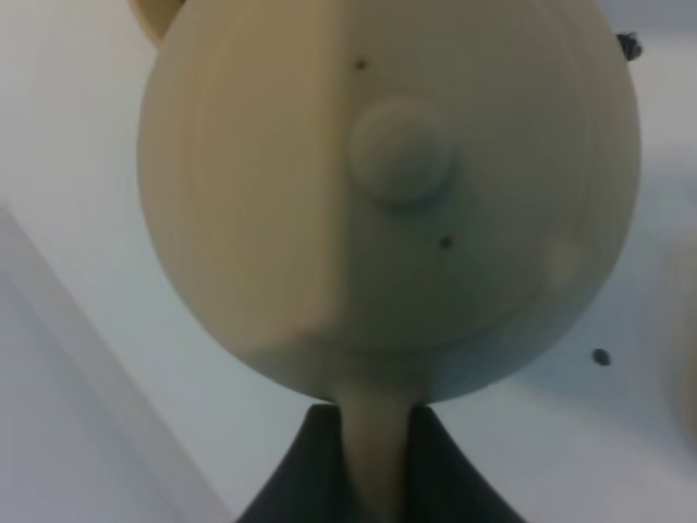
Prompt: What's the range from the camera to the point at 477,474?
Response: 9.2 cm

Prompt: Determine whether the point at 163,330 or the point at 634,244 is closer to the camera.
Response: the point at 634,244

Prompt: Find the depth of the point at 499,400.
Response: 24.9 cm

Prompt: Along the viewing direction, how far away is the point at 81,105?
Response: 31.7 cm

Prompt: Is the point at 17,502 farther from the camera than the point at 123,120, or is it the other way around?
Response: the point at 17,502

